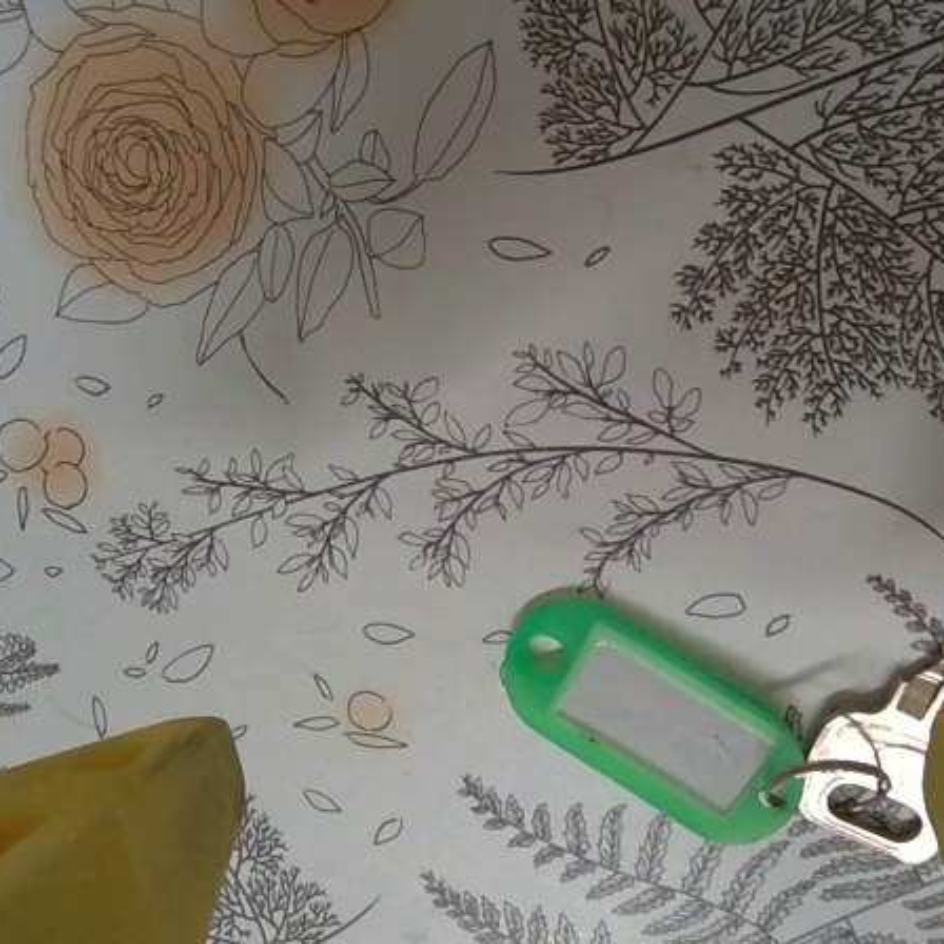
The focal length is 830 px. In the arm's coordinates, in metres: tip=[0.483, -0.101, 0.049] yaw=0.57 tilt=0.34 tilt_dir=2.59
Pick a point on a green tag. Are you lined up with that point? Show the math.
Green tag: at (643, 713)
Going straight down, the gripper lands at: (612, 644)
Offset right in the image ≈ 0.005 m
Offset up in the image ≈ -0.011 m
Image right, in the arm's axes = (cos(yaw), sin(yaw)) = (cos(0.57), sin(0.57)) = (0.842, 0.540)
Image up, in the arm's axes = (-sin(yaw), cos(yaw)) = (-0.540, 0.842)
Move = offset right * image right + offset up * image up = 0.005 * (0.842, 0.540) + (-0.011) * (-0.540, 0.842) = (0.010, -0.007) m
Goal = tip + move = (0.483, -0.101) + (0.010, -0.007) = (0.493, -0.108) m
Length of the move = sqrt(0.010^2 + (-0.007)^2) = 0.012 m
Lined up (within 0.02 m)? 0.012 < 0.02, so yes
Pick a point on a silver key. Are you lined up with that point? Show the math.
Silver key: at (888, 742)
Going straight down, the gripper lands at: (612, 644)
Offset right in the image ≈ 0.041 m
Offset up in the image ≈ -0.013 m
Image right, in the arm's axes = (cos(yaw), sin(yaw)) = (cos(0.57), sin(0.57)) = (0.842, 0.540)
Image up, in the arm's axes = (-sin(yaw), cos(yaw)) = (-0.540, 0.842)
Move = offset right * image right + offset up * image up = 0.041 * (0.842, 0.540) + (-0.013) * (-0.540, 0.842) = (0.042, 0.011) m
Goal = tip + move = (0.483, -0.101) + (0.042, 0.011) = (0.525, -0.090) m
Length of the move = sqrt(0.042^2 + 0.011^2) = 0.043 m
Lined up (within 0.02 m)? 0.043 >= 0.02, so no
